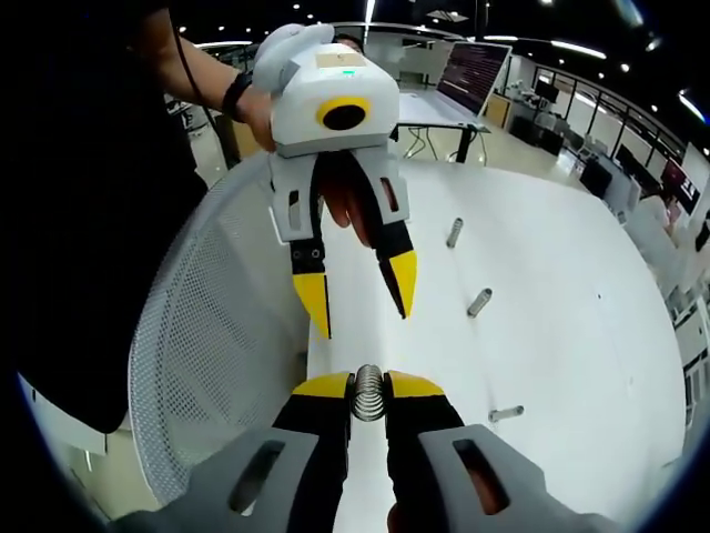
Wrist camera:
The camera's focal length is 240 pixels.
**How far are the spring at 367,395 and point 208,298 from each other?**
21.9 cm

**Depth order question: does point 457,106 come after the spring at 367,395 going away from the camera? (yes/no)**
Yes

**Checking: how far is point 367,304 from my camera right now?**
31.5 cm

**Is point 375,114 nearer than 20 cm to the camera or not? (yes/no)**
Yes

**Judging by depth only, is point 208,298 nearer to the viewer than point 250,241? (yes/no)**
Yes

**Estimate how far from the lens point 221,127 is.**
162.3 cm

